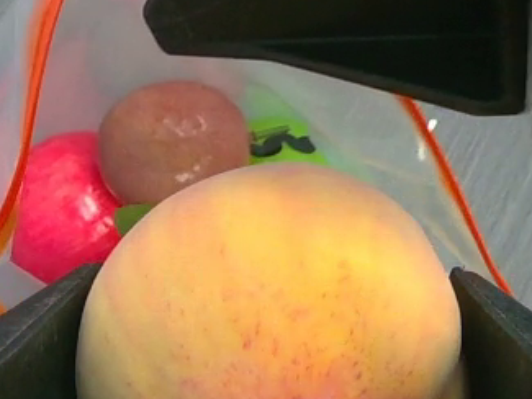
1. what's the forward distance to the red fruit at (64, 211) from the fingertips along the gripper's pointing direction
0.102 meters
2. Measure the sideways offset of the red fruit at (64, 211) from the jaws.
0.097 meters left
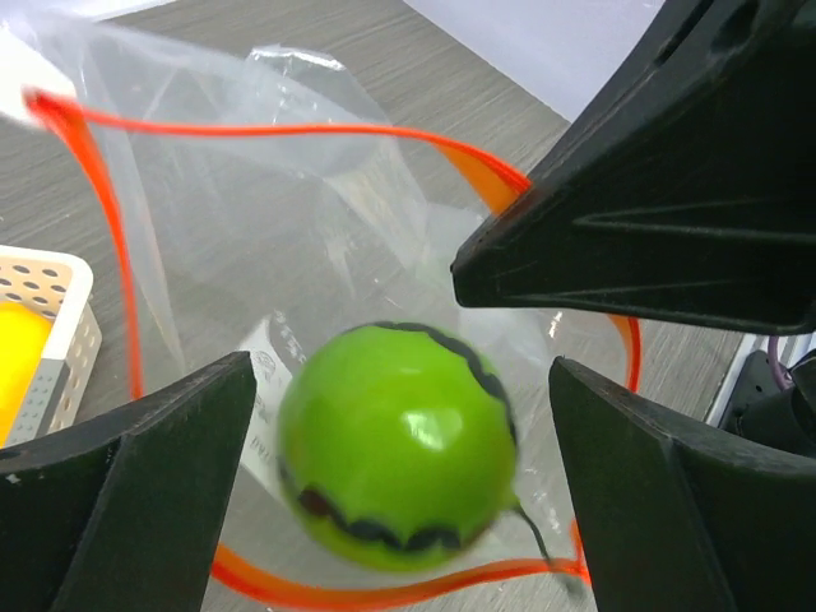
3. what's the forward distance to the white lattice plastic basket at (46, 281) from the fingertips along the gripper's pointing direction
0.119 meters
4. Measure the sideways offset of the white lattice plastic basket from the jaws.
0.216 meters left
